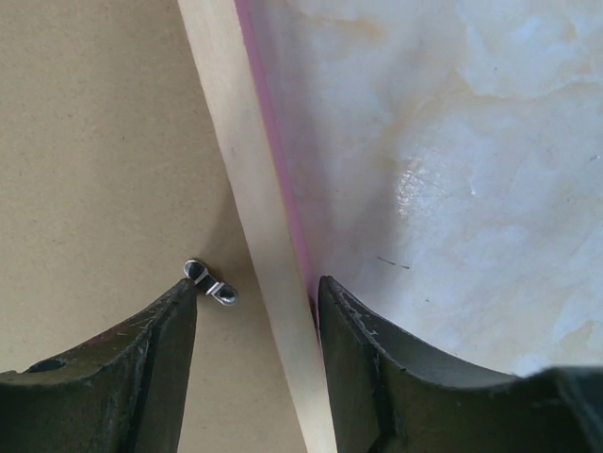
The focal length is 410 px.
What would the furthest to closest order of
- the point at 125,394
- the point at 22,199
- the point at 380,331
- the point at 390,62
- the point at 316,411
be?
the point at 316,411 > the point at 22,199 > the point at 390,62 > the point at 380,331 > the point at 125,394

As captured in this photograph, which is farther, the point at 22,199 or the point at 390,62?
the point at 22,199

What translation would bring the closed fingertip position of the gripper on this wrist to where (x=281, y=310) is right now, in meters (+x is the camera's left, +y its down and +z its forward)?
(-0.008, 0.010, 0.008)

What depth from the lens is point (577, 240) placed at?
0.465 feet

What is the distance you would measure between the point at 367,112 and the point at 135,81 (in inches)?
3.03

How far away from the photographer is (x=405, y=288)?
0.152m

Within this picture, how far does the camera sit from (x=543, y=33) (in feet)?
0.399

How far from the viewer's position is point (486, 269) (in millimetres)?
147

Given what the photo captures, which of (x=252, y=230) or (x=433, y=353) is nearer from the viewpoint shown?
(x=433, y=353)

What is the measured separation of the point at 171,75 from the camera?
0.130 metres

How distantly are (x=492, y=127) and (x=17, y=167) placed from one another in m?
0.167

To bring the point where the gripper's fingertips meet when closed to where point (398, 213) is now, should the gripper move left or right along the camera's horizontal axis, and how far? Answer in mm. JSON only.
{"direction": "right", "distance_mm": 49}

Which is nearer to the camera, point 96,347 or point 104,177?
point 96,347

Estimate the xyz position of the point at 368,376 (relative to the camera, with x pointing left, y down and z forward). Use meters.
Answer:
(-0.013, 0.029, 0.080)

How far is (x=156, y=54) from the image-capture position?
0.419 ft

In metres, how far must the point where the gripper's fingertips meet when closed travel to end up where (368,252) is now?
0.042

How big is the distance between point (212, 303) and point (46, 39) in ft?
0.359

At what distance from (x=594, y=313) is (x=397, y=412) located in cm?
12.3

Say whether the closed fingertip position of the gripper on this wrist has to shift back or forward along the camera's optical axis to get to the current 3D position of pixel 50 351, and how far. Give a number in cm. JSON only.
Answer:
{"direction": "forward", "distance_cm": 2.4}

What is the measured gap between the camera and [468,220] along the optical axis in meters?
0.142

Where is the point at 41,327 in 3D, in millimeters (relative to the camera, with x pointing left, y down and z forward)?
(113, 44, 167)

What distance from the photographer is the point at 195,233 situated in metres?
0.147

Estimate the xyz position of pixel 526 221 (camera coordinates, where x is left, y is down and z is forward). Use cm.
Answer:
(-7.4, -0.2, 14.1)

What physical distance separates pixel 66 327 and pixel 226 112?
0.116m

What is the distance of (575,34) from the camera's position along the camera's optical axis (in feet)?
0.398

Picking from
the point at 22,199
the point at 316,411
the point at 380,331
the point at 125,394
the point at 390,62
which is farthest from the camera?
the point at 316,411
